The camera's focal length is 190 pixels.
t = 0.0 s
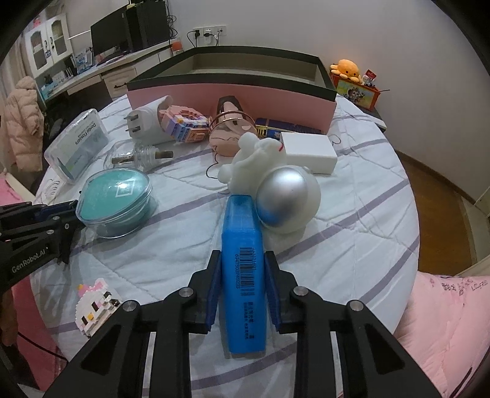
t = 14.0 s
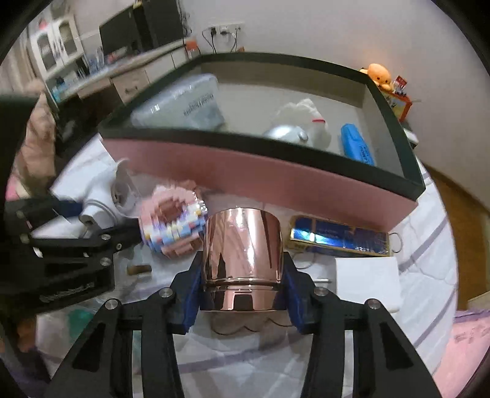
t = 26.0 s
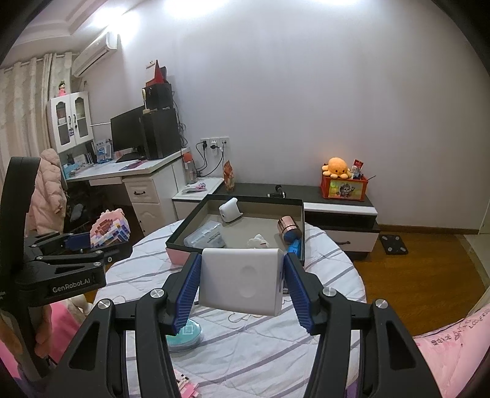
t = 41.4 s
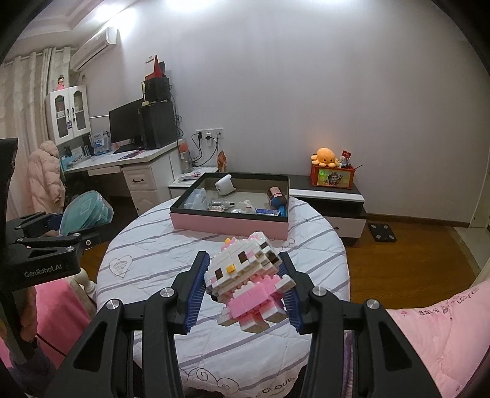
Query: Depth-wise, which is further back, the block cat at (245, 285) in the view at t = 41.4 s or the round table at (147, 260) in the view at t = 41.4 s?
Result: the round table
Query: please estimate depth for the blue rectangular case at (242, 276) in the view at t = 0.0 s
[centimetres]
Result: 9.9 cm
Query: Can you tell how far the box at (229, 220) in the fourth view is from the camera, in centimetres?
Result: 40.9 cm
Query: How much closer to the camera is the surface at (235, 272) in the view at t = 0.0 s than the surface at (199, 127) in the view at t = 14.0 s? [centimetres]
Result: 7.1 cm
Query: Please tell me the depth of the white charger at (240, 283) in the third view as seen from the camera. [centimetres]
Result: 9.5 cm
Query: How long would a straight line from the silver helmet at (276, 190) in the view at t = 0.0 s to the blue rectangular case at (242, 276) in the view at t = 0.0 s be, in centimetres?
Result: 5.2 cm
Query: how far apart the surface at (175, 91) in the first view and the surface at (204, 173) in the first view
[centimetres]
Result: 13.0 cm
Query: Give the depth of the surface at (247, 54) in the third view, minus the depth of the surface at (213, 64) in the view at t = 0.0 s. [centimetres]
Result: 70.6 cm
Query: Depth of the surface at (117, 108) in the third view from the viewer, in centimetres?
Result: 149.2 cm
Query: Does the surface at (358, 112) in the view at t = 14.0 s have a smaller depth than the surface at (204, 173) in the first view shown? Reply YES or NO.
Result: NO
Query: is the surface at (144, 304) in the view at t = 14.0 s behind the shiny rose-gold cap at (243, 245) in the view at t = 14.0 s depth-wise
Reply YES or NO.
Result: NO
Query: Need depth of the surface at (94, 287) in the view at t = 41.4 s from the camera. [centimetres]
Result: 55.4 cm
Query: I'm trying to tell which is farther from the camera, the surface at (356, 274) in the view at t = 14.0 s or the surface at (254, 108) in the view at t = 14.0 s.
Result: the surface at (254, 108) in the view at t = 14.0 s
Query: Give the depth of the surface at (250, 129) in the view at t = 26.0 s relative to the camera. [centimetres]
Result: 134.0 cm
